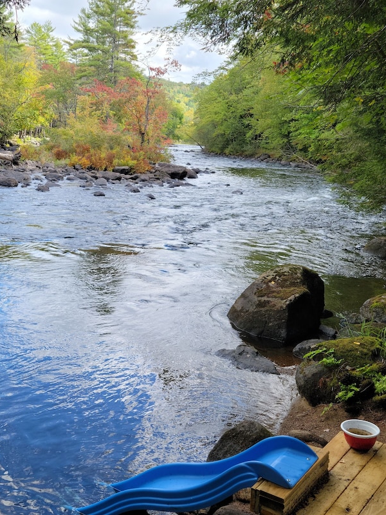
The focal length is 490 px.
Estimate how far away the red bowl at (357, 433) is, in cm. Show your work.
Opposite edges: (340, 428), (379, 429)
True size ≈ 21.9 cm
Size in pixels = √((379 - 340)² + (429 - 428)²) = 39 px
Distance = focal length × true size / size in pixels = 490 × 21.9 / 39 = 275.2 cm
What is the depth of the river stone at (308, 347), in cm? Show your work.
Opposite edges: (296, 356), (320, 339)
True size ≈ 33.2 cm
Size in pixels = √((320 - 296)² + (356 - 339)²) = 29 px
Distance = focal length × true size / size in pixels = 490 × 33.2 / 29 = 561.0 cm
